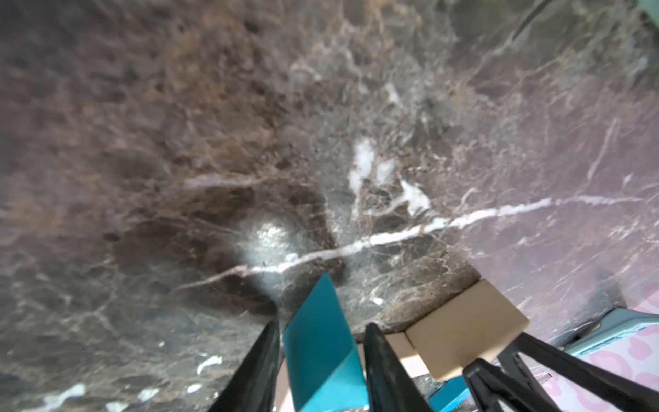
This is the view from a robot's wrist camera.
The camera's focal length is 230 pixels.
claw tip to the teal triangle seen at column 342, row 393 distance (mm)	19
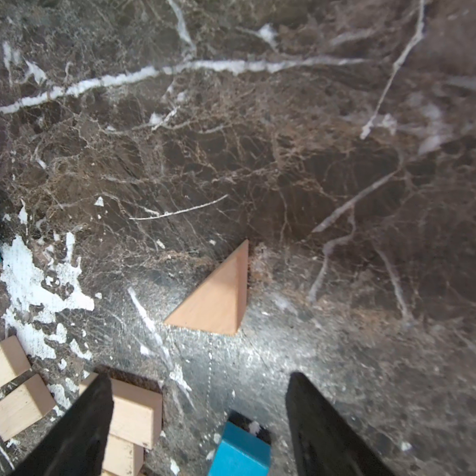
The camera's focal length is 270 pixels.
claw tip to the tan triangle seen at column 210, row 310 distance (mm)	43
